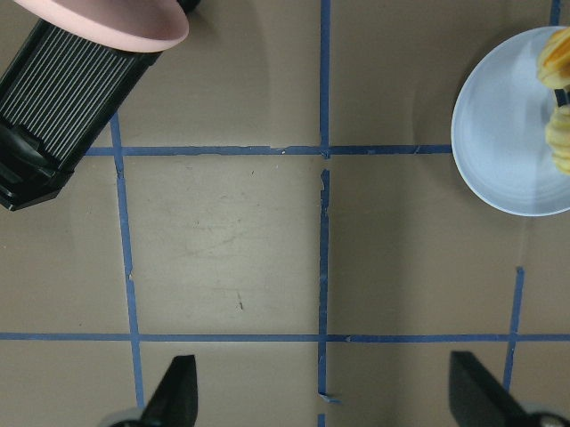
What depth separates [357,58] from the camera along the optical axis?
452mm

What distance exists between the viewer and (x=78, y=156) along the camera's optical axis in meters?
0.47

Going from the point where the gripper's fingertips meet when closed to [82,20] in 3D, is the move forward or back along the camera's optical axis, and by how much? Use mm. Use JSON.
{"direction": "forward", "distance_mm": 127}

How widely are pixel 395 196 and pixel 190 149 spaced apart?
0.25 m

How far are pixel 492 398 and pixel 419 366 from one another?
0.46m

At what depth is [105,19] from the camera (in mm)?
306

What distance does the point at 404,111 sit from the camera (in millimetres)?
464

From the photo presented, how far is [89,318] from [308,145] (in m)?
0.35

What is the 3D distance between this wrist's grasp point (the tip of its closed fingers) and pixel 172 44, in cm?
30.9

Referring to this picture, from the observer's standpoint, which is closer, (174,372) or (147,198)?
(174,372)

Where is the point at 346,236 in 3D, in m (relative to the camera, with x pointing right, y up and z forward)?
(0.071, -0.025, 0.497)

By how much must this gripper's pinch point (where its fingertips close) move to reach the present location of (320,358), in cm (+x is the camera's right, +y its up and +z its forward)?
(3.0, -12.9, 37.5)

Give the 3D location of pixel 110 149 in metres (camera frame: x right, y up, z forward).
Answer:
(-0.204, 0.076, 0.477)

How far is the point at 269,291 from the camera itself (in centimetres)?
51.5

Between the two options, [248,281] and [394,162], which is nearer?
[394,162]

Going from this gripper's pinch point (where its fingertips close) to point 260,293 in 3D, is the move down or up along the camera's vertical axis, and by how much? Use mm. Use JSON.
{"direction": "down", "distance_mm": 40}

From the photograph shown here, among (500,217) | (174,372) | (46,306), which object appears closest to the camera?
(174,372)

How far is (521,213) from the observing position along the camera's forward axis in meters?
0.46

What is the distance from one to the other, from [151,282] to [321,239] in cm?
21.8

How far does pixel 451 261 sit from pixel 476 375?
0.40m

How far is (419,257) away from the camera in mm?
502

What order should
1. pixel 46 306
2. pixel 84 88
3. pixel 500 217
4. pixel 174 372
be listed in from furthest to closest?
pixel 46 306 > pixel 500 217 > pixel 84 88 > pixel 174 372

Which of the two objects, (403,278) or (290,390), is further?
(290,390)

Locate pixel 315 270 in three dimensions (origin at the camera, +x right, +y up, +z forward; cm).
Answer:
(3.5, -6.9, 50.8)

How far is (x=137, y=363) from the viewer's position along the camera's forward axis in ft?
1.77

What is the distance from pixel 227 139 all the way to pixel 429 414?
0.44 meters

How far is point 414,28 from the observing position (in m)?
0.44
